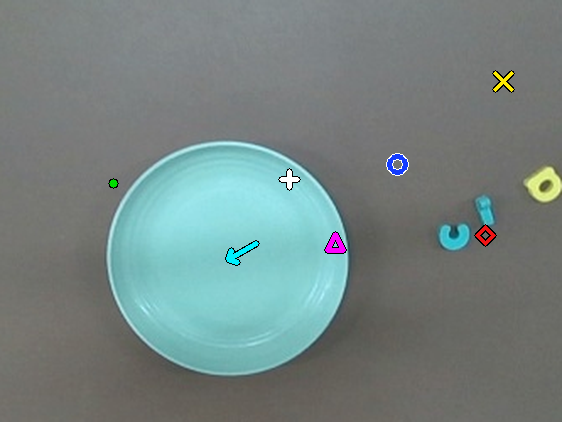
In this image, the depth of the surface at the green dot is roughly 55 centimetres.
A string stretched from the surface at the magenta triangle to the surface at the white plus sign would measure 6 centimetres.
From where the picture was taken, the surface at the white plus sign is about 54 centimetres away.
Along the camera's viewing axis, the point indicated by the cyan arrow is 55 centimetres out.
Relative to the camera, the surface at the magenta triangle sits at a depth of 54 centimetres.
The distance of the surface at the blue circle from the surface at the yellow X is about 10 centimetres.
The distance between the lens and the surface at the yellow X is 54 centimetres.
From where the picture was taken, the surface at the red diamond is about 56 centimetres away.
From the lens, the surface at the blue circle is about 55 centimetres away.
